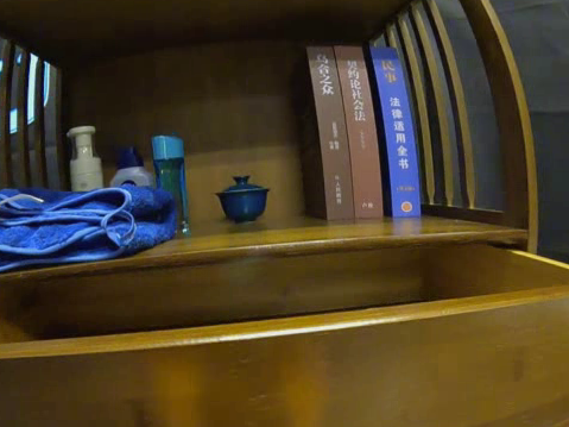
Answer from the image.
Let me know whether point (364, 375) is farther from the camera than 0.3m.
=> No.
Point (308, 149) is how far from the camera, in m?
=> 0.554m.
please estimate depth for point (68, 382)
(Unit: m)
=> 0.108m.
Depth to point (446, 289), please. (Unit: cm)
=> 39.8cm.
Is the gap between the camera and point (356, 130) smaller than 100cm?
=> Yes.
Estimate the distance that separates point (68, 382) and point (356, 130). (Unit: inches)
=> 17.6in.
